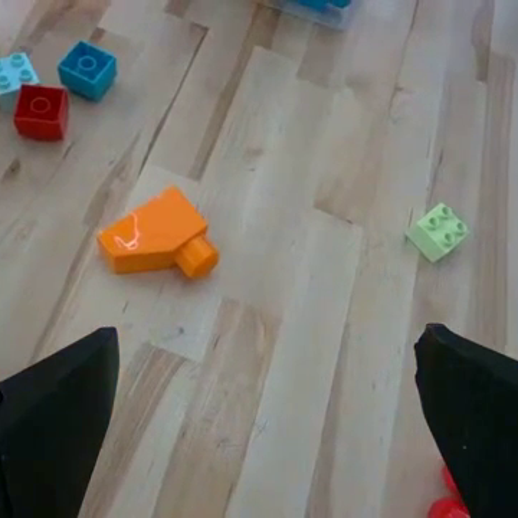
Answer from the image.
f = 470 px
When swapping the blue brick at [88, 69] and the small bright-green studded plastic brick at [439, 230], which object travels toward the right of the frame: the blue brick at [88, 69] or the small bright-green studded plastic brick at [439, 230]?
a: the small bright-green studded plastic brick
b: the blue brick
b
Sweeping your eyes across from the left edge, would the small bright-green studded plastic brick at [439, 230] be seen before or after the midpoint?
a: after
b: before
a
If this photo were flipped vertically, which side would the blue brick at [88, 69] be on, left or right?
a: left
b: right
a
